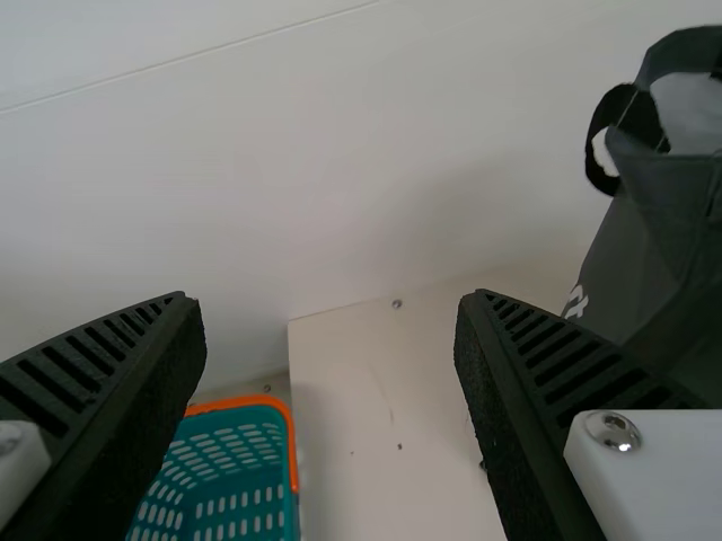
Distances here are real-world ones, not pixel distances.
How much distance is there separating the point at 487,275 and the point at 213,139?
43.1cm

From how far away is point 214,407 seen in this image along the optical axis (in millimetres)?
563

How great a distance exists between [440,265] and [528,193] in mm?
156

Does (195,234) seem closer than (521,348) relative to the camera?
No

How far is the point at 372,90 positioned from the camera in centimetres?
44.7

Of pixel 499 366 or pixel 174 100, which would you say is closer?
pixel 499 366

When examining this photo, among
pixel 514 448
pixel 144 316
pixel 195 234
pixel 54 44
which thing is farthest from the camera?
pixel 195 234

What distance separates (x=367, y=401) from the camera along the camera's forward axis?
0.574 metres

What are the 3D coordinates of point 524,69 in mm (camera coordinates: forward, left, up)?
(456, -170, 203)

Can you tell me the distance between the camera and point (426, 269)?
2.117 feet

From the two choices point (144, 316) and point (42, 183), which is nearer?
point (144, 316)

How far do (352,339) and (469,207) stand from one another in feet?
0.817

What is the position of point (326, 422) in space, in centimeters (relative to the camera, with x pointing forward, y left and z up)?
(56.7, 4.4, -20.5)

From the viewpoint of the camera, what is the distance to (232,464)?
1.992 ft

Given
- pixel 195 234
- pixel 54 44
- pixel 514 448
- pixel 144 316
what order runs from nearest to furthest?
pixel 514 448 → pixel 144 316 → pixel 54 44 → pixel 195 234

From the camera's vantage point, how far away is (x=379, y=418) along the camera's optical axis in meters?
0.556

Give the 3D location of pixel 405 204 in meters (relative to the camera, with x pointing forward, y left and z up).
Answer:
(0.556, -0.056, 0.074)

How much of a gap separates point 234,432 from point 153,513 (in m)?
0.144

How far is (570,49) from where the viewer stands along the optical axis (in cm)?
44.8

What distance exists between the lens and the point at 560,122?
50.8 cm

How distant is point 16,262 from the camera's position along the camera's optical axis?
523 mm

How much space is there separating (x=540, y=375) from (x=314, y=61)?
0.404 metres

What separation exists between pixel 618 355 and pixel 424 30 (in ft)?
1.333
